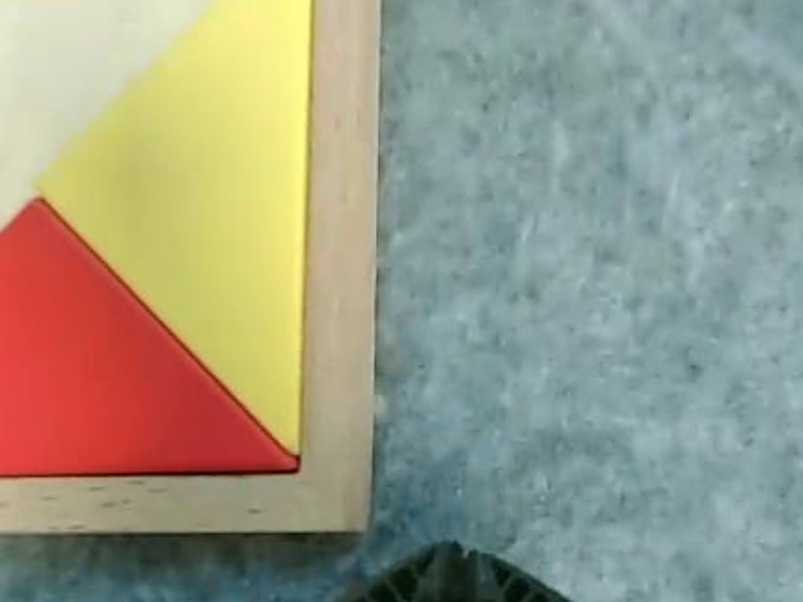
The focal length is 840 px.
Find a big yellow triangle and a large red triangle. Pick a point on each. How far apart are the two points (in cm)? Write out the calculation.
Big yellow triangle: at (183, 185), depth ≈ 14.3 cm
Large red triangle: at (38, 371), depth ≈ 14.0 cm
Offset across the image ≈ 3.9 cm
Depth offset = 14.3 − 14.0 = 0.3 cm
Total distance = √(offset across the image² + depth offset²) = √(3.9² + 0.3²) = 3.9 cm
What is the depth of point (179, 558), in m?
0.143
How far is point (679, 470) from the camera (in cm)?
13.7
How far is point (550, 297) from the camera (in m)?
0.144
